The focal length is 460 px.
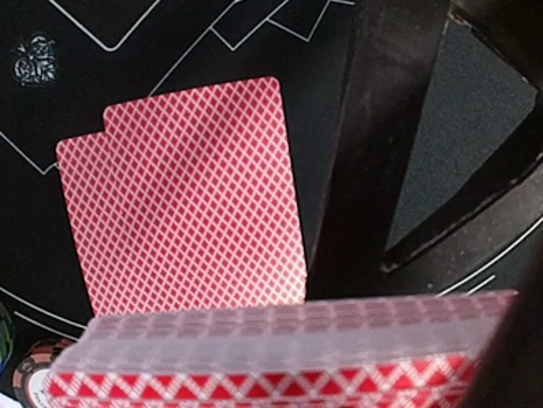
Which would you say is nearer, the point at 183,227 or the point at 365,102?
the point at 365,102

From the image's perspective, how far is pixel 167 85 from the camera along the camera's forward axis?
156mm

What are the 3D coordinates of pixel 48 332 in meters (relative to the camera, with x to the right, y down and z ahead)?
(-0.093, 0.051, 0.172)

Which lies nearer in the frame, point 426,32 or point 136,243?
point 426,32

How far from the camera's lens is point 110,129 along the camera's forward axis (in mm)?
157

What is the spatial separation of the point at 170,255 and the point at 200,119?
0.165 feet

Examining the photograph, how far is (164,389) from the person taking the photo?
4.4 centimetres

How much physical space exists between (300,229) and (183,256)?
0.144 ft

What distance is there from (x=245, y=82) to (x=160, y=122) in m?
0.032

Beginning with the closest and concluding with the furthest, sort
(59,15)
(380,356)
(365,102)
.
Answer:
(380,356) → (365,102) → (59,15)

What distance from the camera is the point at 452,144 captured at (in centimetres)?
16.5

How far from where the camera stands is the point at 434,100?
0.161 m

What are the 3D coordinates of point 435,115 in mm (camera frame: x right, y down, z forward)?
(61, -33, 162)

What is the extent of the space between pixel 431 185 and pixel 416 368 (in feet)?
0.442

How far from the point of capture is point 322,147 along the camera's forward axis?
0.163 meters

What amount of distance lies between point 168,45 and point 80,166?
5.3 centimetres

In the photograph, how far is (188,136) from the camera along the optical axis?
0.159 metres

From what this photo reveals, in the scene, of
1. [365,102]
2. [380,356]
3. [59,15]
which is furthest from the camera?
[59,15]

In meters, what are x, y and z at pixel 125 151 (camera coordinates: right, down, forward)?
(-0.052, -0.019, 0.159)

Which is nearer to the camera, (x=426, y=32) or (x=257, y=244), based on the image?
(x=426, y=32)

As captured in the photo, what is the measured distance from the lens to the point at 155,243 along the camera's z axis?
0.544ft

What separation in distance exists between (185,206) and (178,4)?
7.1cm

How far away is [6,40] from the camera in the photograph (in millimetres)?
148
